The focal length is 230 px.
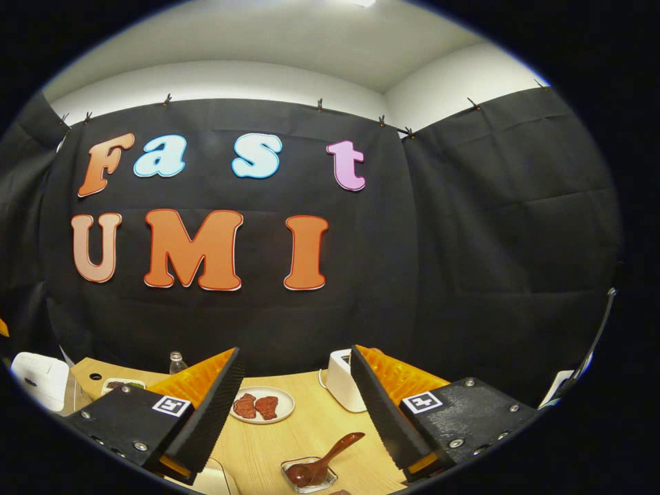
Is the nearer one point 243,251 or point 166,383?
point 166,383

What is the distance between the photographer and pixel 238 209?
0.730 metres

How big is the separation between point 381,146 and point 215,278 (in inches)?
40.82

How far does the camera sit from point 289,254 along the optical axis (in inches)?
31.54

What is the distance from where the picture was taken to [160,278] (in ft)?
1.982

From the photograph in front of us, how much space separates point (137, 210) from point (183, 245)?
0.256m

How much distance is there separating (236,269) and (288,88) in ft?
4.025

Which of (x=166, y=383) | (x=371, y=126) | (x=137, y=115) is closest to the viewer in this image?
(x=166, y=383)

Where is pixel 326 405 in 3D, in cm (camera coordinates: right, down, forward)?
(1.7, 53.1, 49.5)

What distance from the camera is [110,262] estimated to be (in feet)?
1.687

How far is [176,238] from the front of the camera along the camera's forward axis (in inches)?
24.91

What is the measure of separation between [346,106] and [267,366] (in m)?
1.901

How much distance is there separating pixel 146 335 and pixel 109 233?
1.575ft

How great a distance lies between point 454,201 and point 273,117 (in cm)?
87.7

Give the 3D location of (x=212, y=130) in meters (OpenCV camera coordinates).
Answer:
(-0.453, -0.553, 0.688)

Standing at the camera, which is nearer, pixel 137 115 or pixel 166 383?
pixel 166 383

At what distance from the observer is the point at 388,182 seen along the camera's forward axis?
0.992 metres

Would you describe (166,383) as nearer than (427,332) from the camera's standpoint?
Yes

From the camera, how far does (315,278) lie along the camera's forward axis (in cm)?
83.8

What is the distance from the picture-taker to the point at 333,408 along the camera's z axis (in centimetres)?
48.1

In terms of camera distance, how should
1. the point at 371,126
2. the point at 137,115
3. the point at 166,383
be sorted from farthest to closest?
the point at 371,126 → the point at 137,115 → the point at 166,383

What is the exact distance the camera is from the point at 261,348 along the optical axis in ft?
2.436

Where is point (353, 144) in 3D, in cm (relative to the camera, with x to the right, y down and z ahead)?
(13.1, -55.0, 94.1)
